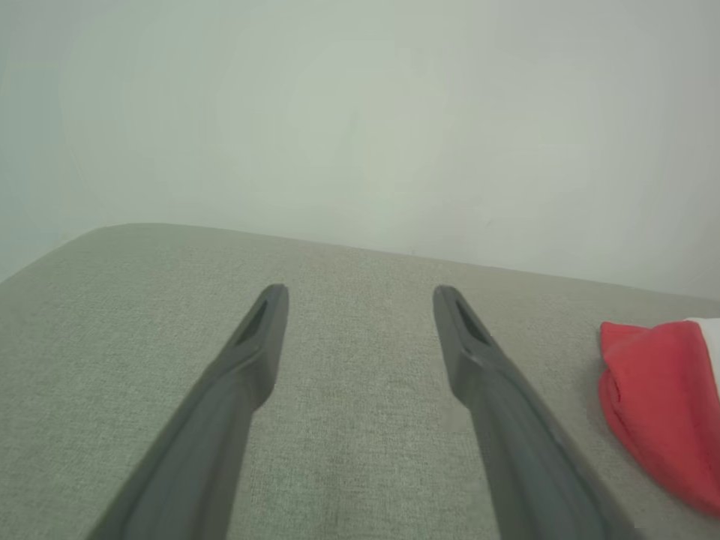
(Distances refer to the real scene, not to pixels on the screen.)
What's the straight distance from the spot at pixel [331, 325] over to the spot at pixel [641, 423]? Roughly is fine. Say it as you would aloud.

twenty-three centimetres

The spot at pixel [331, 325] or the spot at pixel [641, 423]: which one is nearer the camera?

the spot at pixel [641, 423]

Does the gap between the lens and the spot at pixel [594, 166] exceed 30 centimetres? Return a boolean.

true

